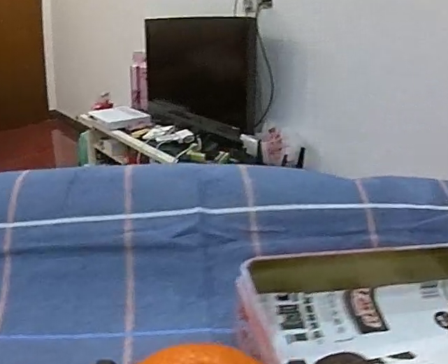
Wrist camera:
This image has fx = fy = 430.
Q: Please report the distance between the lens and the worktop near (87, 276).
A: about 10.9 inches
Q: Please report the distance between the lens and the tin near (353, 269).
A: about 10.5 inches
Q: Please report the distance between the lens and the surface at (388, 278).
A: about 11.0 inches
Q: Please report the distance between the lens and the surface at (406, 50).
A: about 45.8 inches
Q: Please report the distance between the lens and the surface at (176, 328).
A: about 9.9 inches
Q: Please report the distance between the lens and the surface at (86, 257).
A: about 11.2 inches
